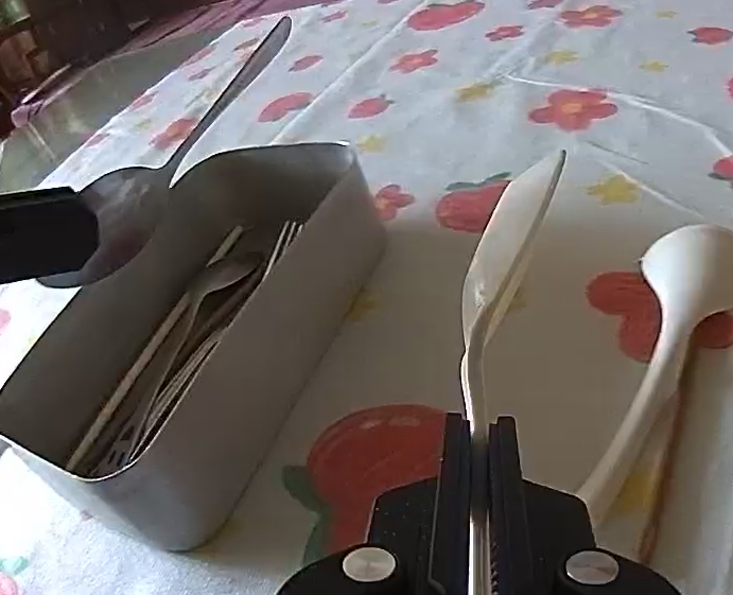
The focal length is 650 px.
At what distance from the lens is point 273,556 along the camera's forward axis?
0.751 ft

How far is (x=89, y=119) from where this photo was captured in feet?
2.590

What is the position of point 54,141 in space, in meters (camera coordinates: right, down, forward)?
(-0.422, -0.199, 0.783)

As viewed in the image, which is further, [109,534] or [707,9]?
[707,9]

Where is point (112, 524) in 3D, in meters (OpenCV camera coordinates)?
(-0.110, 0.095, 0.251)

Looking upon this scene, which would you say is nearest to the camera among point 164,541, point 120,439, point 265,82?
point 164,541

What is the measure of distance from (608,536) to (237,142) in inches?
17.13

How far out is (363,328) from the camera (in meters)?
0.304

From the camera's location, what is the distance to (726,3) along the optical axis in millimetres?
445

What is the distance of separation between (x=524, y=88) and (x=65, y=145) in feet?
1.906

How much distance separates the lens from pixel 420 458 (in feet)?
0.785

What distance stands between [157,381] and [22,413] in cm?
7.5

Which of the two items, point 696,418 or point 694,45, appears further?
point 694,45

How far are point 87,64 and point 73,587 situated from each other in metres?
1.707

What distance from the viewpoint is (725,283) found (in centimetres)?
21.8

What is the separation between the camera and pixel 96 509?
0.244 m

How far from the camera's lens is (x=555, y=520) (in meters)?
0.090

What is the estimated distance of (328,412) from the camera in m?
0.273

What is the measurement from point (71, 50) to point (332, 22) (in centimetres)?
139.8

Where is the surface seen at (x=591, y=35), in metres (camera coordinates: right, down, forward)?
(0.173, -0.209, 0.467)

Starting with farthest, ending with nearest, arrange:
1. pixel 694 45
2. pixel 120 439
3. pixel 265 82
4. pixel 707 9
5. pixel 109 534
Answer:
pixel 265 82
pixel 707 9
pixel 694 45
pixel 120 439
pixel 109 534

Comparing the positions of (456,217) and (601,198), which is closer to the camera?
(601,198)

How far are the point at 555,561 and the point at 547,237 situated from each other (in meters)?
0.242
